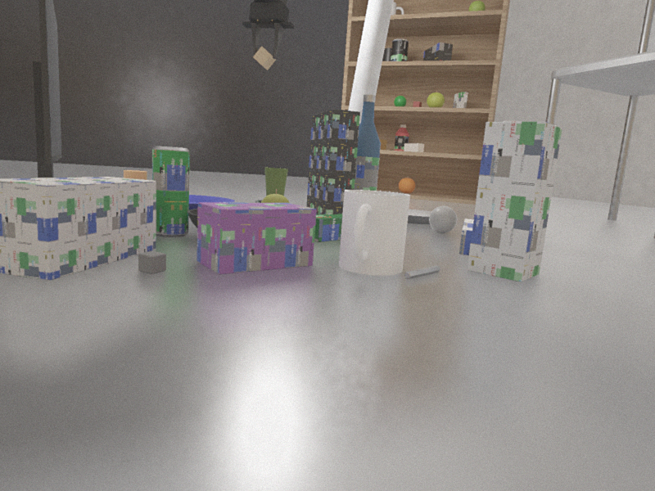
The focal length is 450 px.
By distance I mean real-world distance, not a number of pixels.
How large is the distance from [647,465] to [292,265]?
0.391 m

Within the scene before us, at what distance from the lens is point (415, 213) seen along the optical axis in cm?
118.5

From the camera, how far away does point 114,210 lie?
1.635 ft

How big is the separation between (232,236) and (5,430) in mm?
304

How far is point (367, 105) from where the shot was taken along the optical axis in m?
1.111

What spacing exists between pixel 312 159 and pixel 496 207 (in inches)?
21.10

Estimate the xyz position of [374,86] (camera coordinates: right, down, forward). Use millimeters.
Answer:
(136, -459, 1296)

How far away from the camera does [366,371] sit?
0.281 m

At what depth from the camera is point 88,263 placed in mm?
467

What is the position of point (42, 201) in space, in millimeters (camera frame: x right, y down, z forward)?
(-258, -40, 408)

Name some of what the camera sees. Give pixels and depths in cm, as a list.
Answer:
- cup [275, 180]: 125.6 cm
- box [73, 223]: 44.1 cm
- block [151, 262]: 46.5 cm

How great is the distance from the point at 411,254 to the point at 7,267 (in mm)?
497

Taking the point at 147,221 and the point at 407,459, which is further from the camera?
the point at 147,221

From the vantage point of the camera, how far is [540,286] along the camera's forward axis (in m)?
0.538

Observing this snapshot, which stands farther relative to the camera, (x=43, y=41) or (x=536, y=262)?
(x=43, y=41)

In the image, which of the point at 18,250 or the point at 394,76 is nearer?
the point at 18,250

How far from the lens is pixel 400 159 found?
227.6 centimetres

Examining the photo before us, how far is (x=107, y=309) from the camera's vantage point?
1.167 feet
